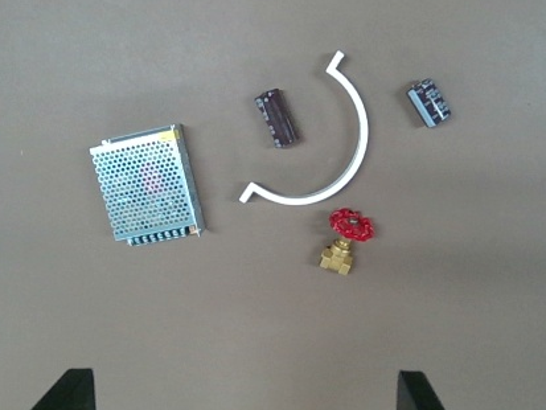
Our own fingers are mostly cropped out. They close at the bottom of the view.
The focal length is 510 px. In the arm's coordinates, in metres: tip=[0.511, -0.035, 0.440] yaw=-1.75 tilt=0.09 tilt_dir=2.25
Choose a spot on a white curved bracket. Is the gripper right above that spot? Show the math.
White curved bracket: pixel (298, 200)
Spot straight below the gripper: (291, 200)
Error right in the picture ≈ 0.008 m
Error up in the picture ≈ 0.000 m
Picture right, in the arm's axes = (cos(yaw), sin(yaw)) = (cos(-1.75), sin(-1.75)) = (-0.178, -0.984)
Picture up, in the arm's axes = (-sin(yaw), cos(yaw)) = (0.984, -0.178)
Move = error right × picture right + error up × picture up = 0.008 × (-0.178, -0.984) + 0.000 × (0.984, -0.178) = (-0.001, -0.008) m
New position = tip + move = (0.511, -0.035) + (-0.001, -0.008) = (0.510, -0.043) m
Distance to move = √((-0.001)² + (-0.008)²) = 0.008 m
Lined up (within 0.02 m)? 0.008 < 0.02, so yes
